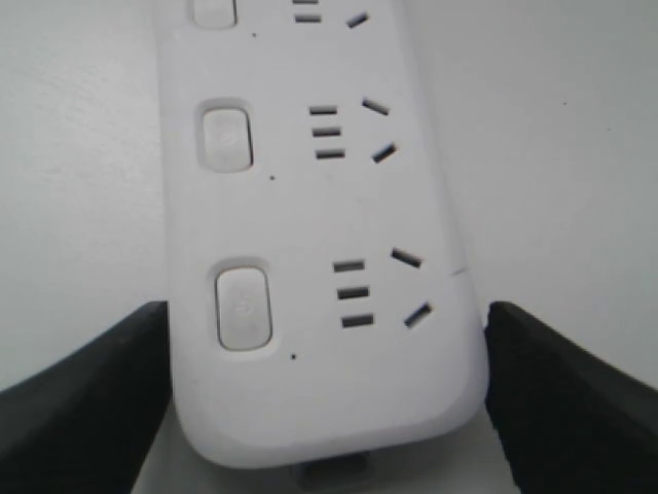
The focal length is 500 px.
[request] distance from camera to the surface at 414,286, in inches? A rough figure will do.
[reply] 5 in.
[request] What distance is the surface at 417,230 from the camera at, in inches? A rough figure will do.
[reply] 5 in.
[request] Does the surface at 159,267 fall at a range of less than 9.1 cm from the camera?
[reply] No.
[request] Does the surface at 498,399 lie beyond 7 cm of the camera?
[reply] Yes.
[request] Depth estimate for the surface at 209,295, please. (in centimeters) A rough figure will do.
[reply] 11 cm.
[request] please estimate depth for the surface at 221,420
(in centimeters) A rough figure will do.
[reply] 10 cm.
